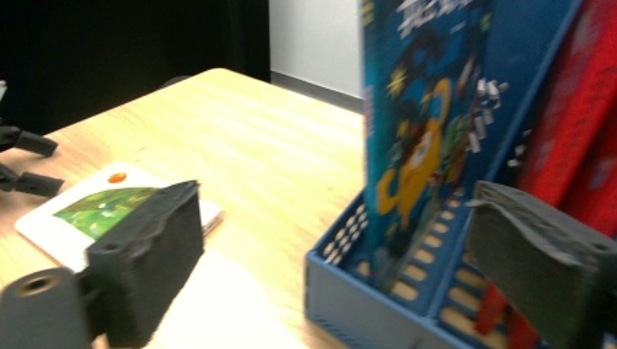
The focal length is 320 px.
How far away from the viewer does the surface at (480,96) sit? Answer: around 333 millimeters
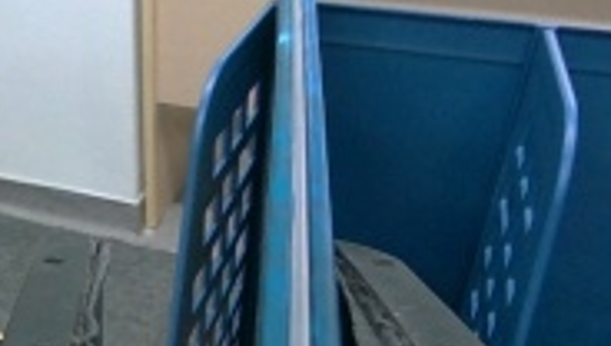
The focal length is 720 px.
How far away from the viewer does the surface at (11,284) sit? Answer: around 1437 millimeters
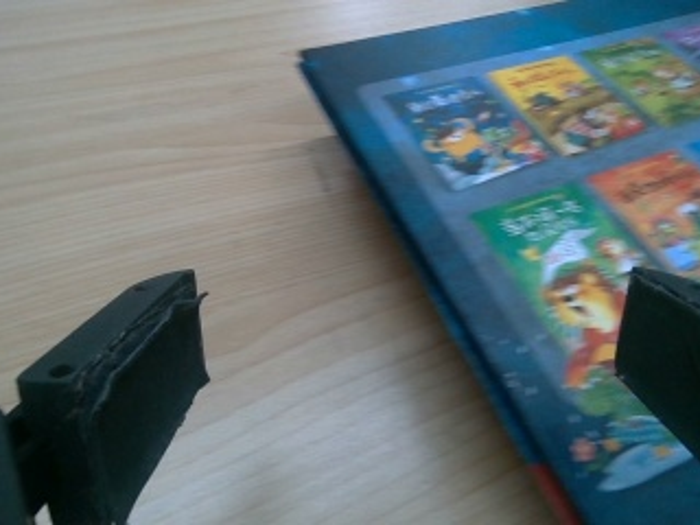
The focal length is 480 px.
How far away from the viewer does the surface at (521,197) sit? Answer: around 149 millimeters
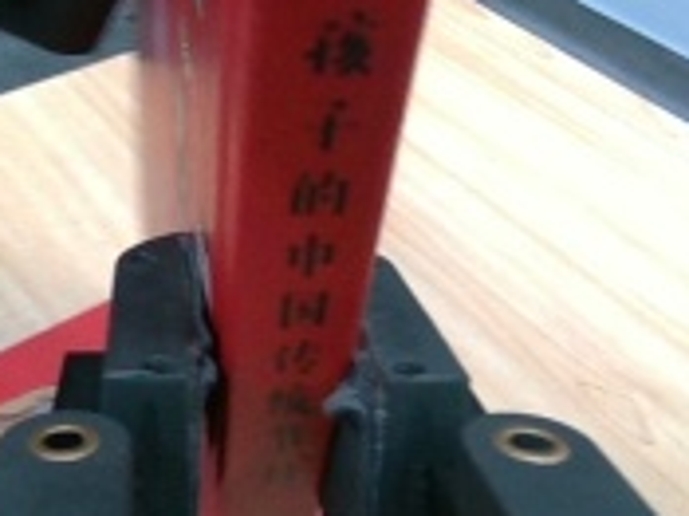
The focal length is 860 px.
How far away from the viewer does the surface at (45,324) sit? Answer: around 321 millimeters
